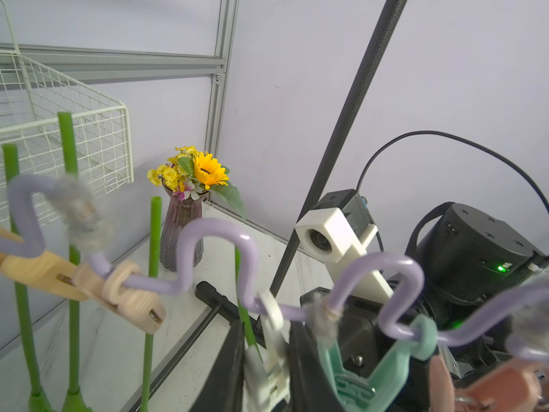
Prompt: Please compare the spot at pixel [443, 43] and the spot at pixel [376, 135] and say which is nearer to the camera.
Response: the spot at pixel [443, 43]

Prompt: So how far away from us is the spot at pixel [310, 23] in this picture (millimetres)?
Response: 511 millimetres

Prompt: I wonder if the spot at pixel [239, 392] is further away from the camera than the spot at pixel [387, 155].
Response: no

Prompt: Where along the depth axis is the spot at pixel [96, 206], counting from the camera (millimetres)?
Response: 61 millimetres

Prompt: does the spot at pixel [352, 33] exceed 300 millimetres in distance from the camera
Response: yes

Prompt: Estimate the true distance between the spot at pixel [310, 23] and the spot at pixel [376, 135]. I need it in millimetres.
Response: 282 millimetres

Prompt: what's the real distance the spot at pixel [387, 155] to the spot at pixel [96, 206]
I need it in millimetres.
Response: 624 millimetres

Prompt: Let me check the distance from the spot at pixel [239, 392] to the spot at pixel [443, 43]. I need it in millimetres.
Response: 623 millimetres

